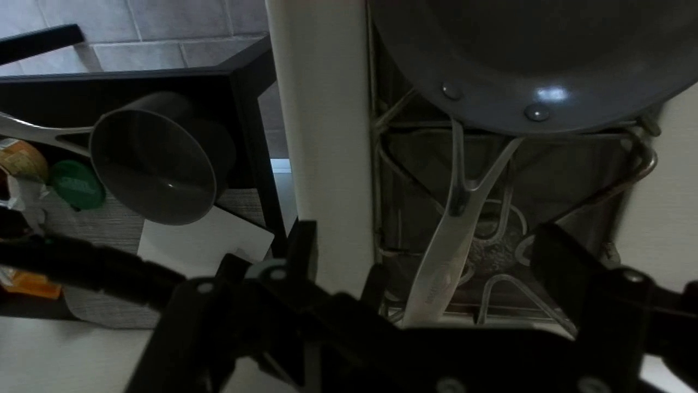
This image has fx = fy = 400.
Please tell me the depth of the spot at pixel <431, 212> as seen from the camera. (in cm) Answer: The camera is 37.8 centimeters from the spot at pixel <431, 212>.
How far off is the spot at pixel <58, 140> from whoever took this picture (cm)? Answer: 48.9 centimeters, roughly.
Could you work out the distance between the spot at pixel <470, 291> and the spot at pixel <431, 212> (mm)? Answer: ~118 millimeters
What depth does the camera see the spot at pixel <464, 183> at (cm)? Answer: That's 25.3 centimeters.
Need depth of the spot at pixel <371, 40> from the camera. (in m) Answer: The spot at pixel <371, 40> sits about 0.299 meters away.
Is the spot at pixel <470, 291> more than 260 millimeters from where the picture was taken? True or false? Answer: True.
